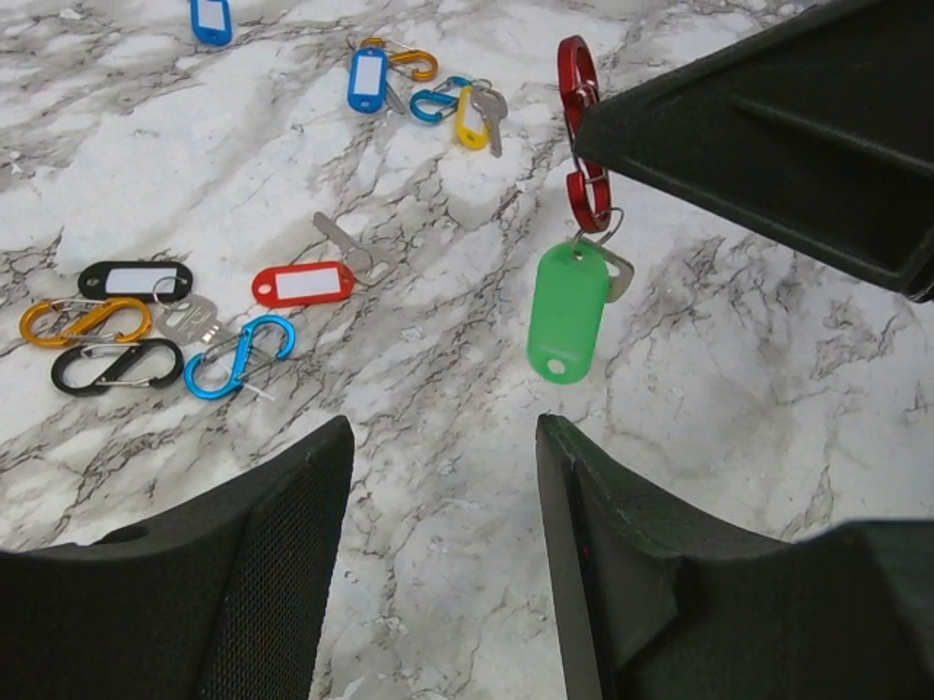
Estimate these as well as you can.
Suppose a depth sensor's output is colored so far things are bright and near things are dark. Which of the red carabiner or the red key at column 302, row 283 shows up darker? the red carabiner
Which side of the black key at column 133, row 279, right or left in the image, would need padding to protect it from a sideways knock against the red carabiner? right
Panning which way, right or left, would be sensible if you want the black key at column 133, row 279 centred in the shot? left
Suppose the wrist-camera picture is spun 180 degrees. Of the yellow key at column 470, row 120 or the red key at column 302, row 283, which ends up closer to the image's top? the red key
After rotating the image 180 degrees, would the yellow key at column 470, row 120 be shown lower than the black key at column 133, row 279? yes
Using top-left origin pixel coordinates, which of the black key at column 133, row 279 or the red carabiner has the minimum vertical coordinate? the red carabiner
